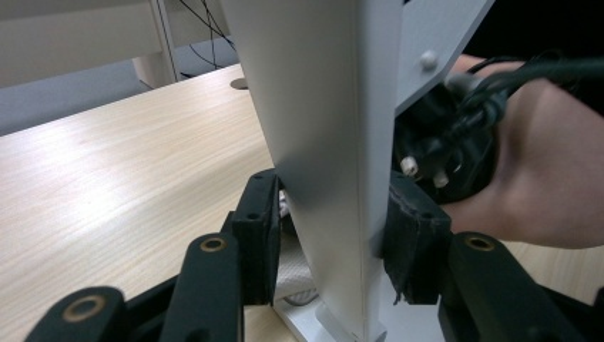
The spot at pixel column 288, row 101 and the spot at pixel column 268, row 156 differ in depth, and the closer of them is the spot at pixel column 288, row 101.
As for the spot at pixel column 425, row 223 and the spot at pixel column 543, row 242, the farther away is the spot at pixel column 543, row 242.
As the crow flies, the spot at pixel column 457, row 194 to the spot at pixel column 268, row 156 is twenty-five centimetres.
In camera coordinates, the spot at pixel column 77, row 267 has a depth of twenty-five centimetres.
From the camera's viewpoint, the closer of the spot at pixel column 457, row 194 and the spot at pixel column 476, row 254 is the spot at pixel column 476, row 254.
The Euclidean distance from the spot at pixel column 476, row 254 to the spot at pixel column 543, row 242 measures ten centimetres.
